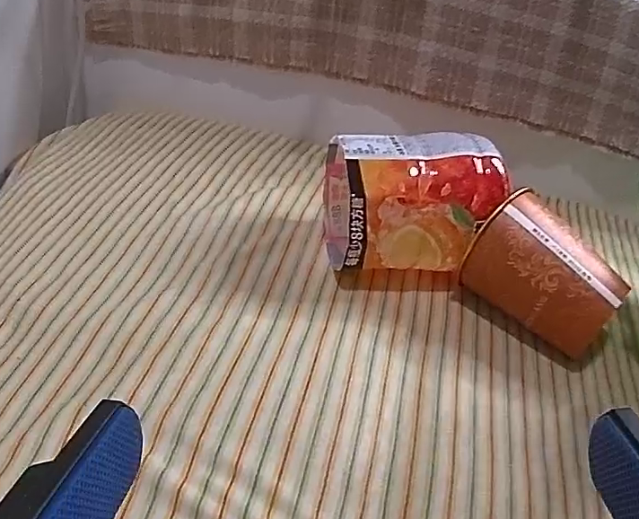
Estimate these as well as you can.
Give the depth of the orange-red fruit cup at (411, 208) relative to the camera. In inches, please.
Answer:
11.3 in
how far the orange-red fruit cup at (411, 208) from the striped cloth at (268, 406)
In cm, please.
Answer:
12.5 cm
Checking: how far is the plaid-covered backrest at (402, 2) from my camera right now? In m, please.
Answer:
0.375 m
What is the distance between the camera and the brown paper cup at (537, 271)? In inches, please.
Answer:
10.8 in
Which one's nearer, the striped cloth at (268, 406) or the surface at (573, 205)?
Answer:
The striped cloth at (268, 406)
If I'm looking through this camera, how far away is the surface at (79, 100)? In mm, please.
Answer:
461 mm
